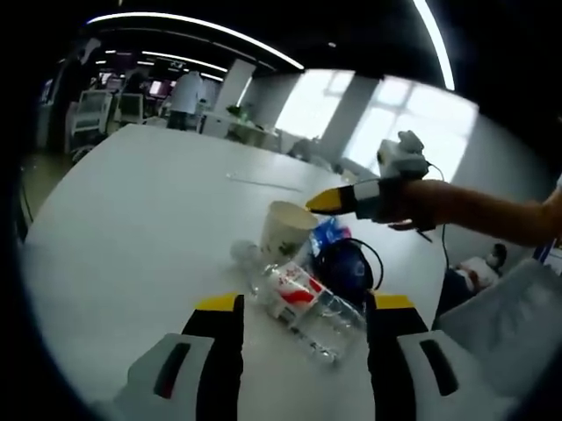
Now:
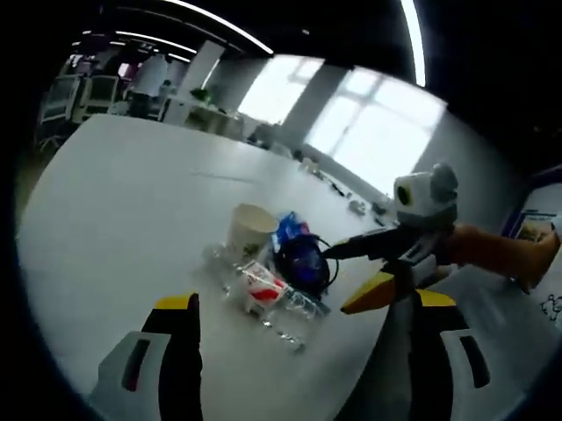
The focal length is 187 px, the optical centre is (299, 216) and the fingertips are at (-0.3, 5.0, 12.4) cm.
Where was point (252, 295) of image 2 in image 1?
[283, 298]
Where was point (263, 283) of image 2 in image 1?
[298, 285]
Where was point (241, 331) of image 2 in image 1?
[266, 338]
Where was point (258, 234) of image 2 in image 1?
[296, 231]
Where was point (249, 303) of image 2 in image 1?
[279, 308]
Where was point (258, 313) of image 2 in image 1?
[288, 319]
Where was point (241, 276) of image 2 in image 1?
[270, 277]
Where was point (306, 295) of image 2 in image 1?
[346, 301]
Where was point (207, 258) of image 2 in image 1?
[236, 257]
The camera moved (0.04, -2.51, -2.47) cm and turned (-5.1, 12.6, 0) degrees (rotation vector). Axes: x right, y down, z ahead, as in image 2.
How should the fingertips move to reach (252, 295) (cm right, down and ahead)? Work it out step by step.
Match in image 1: (283, 298)
Lens distortion: too large to triangulate
Estimated depth ≈ 18.5 cm
Right of the camera ≈ -5.1 cm
Down from the camera ≈ 8.5 cm
From the fingertips = (right, down, depth) − fingertips = (-5.1, 8.5, 18.5) − (-0.3, 5.0, 12.4) = (-4.8, 3.5, 6.1) cm
If I closed now, would that point be between the fingertips? no
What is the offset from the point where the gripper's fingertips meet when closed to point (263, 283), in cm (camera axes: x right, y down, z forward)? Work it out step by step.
Match in image 1: (298, 285)
Lens distortion: too large to triangulate
Estimated depth ≈ 19.5 cm
Right of the camera ≈ -3.9 cm
Down from the camera ≈ 7.5 cm
From the fingertips = (right, down, depth) − fingertips = (-3.9, 7.5, 19.5) − (-0.3, 5.0, 12.4) = (-3.6, 2.5, 7.1) cm
If I closed now, would that point be between the fingertips? no
